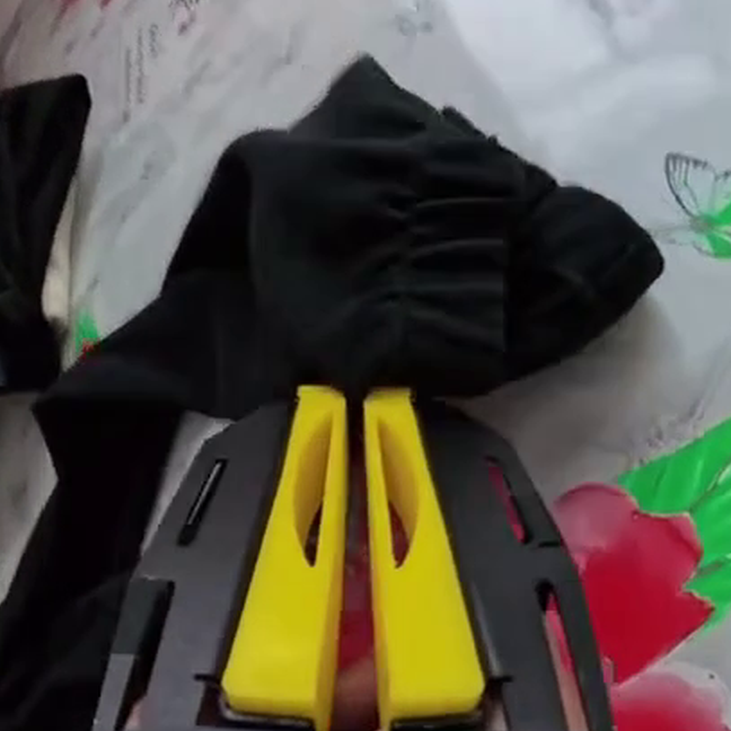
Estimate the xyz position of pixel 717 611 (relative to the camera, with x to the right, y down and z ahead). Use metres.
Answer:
(0.130, 0.086, 0.145)

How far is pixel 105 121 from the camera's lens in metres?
0.513

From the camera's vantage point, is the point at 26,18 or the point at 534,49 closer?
the point at 534,49

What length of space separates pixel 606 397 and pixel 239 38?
41.2 centimetres

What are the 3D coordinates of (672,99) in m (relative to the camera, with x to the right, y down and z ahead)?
(0.139, -0.121, 0.188)

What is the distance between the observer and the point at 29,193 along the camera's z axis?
422 mm

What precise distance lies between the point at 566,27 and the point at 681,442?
212 mm

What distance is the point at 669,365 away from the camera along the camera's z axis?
17.5 cm

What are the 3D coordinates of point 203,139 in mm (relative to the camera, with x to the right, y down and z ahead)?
(-129, -187, 377)

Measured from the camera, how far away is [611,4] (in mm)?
209

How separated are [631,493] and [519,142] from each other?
165 mm

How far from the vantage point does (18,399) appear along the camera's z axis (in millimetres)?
504

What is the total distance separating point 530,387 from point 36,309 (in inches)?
16.78

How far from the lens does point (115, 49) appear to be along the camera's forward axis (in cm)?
56.2

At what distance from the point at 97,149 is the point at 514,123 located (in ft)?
1.597

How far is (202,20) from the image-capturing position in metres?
0.434

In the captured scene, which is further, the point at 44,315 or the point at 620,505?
the point at 44,315

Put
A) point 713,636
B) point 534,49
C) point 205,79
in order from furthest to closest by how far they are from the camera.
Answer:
point 205,79 > point 534,49 > point 713,636

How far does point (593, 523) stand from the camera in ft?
0.586

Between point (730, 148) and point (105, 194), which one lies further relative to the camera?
point (105, 194)

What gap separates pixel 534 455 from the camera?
0.197 metres

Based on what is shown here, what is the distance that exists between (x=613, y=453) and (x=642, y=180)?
115 mm

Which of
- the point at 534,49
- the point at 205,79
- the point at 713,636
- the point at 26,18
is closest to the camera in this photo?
the point at 713,636
